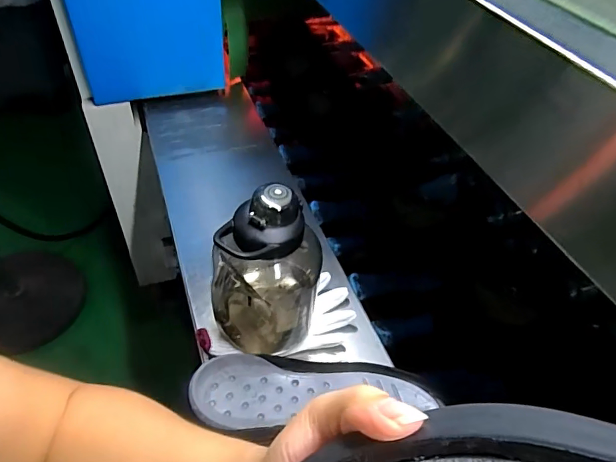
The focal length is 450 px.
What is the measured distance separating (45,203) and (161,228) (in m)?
0.671

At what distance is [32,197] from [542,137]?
170.8 centimetres

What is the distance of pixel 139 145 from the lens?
40.94 inches

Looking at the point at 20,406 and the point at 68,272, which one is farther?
the point at 68,272

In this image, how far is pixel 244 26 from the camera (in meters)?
1.045

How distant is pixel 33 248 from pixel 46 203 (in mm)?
282

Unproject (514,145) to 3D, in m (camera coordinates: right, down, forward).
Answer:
(0.141, -0.057, 0.338)

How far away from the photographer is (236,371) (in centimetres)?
52.9

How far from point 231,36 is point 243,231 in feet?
2.466

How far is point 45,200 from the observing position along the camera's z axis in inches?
62.37

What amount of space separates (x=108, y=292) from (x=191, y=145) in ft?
2.440

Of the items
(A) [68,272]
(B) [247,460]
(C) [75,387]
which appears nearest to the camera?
(B) [247,460]

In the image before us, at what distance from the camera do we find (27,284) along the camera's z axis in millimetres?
1294

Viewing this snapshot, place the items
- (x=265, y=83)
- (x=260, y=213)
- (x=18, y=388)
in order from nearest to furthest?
1. (x=18, y=388)
2. (x=260, y=213)
3. (x=265, y=83)

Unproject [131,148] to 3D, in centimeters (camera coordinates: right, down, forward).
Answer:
(-41.5, -18.8, 103.7)

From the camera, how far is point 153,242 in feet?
4.077

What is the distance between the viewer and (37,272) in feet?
4.347

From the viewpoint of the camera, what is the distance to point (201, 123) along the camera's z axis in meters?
0.952

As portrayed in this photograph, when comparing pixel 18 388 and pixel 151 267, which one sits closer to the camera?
pixel 18 388

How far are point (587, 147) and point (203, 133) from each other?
0.736 metres

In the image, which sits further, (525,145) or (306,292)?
(306,292)

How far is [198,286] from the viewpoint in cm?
66.0

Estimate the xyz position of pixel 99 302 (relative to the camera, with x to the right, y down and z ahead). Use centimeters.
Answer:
(-66.8, 22.9, 136.8)
